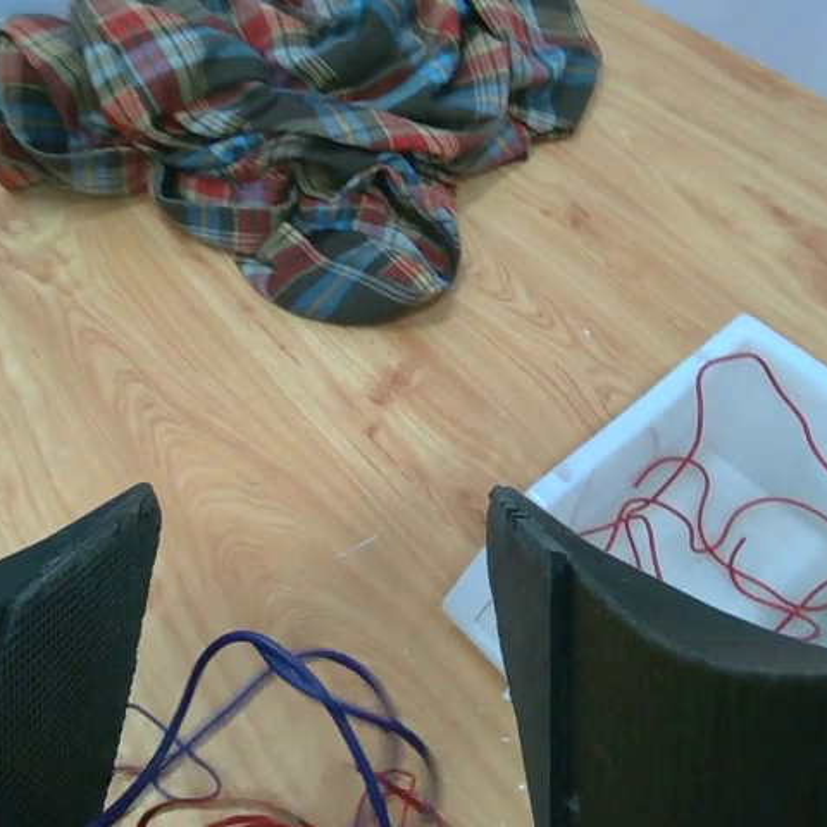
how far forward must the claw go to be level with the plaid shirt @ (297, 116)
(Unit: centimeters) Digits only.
32.5
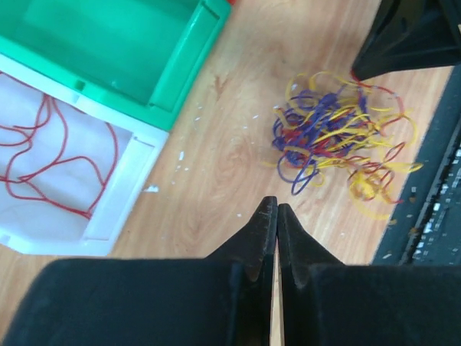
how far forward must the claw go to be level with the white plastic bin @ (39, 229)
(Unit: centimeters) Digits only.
3.8
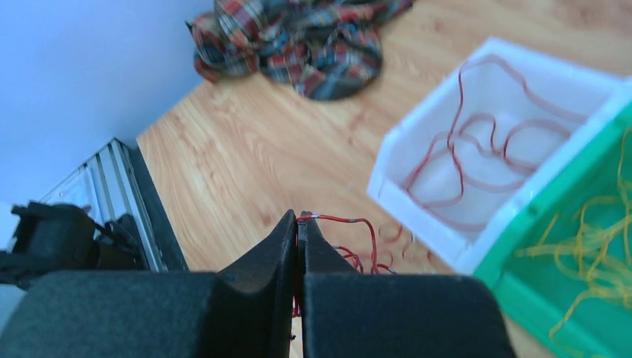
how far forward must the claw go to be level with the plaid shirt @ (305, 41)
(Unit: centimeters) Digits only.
36.1
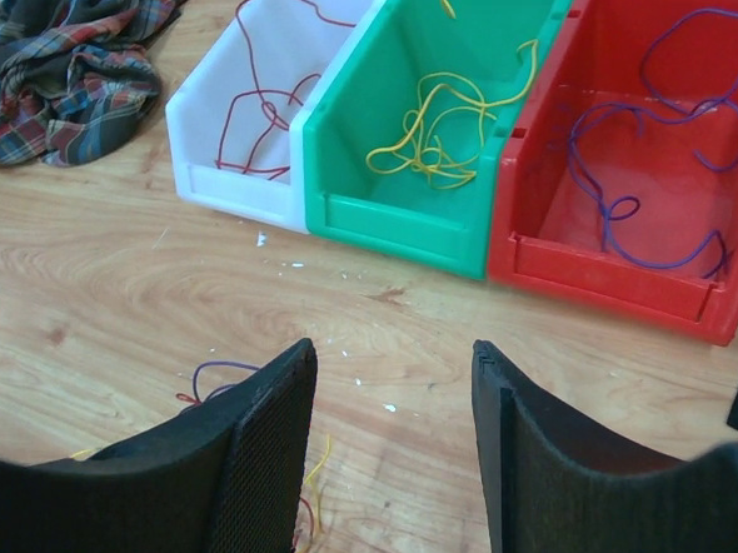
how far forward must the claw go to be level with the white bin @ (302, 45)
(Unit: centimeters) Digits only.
35.0
